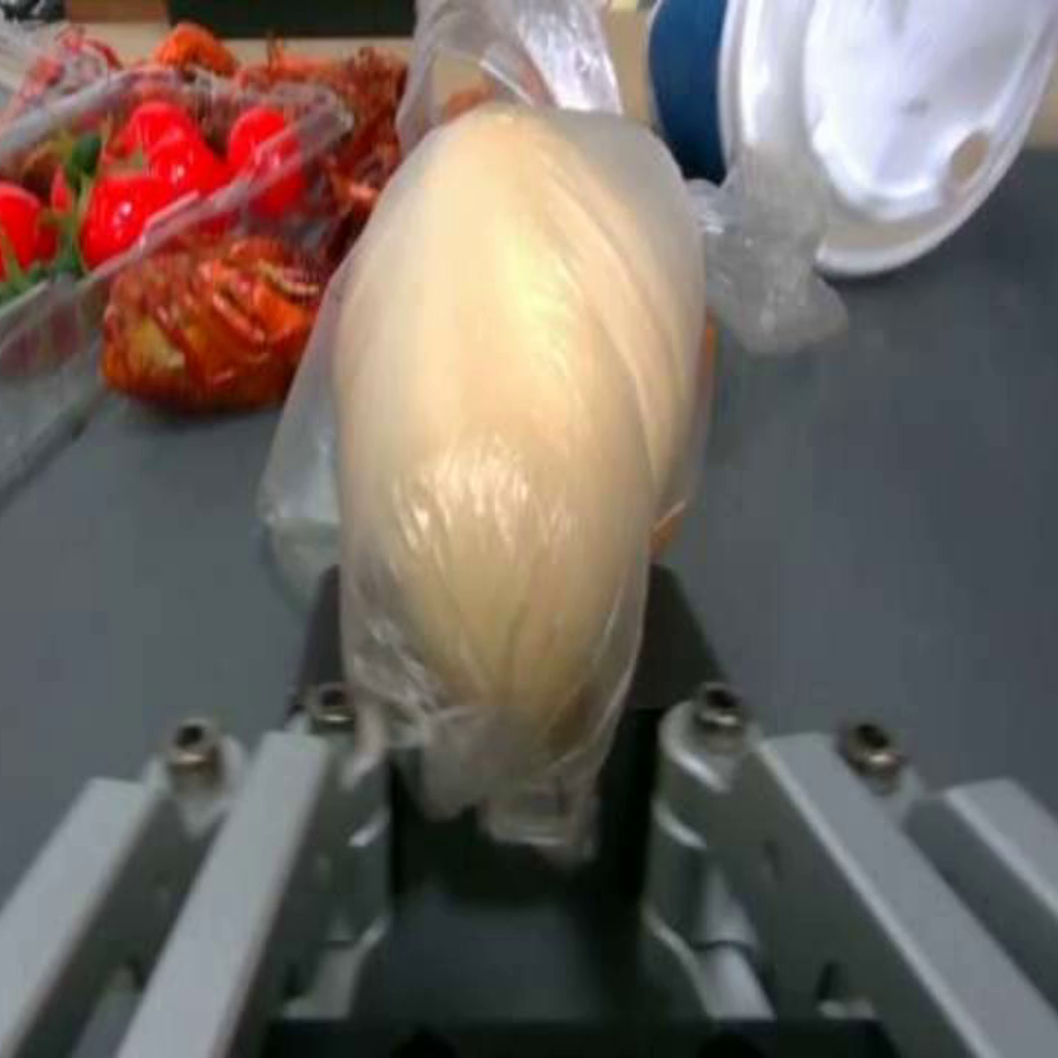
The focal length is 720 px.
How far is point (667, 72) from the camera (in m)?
0.258
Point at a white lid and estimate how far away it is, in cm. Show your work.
Position in the image: (907, 100)
Endpoints: (725, 137), (1024, 137)
Size in pixels = 1024 - 725 = 299 px
Actual size: about 7.9 cm
Distance from the camera = focal length * actual size / size in pixels = 720 * 7.9 / 299 = 19.0 cm
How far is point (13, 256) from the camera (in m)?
0.208
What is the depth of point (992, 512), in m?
0.141
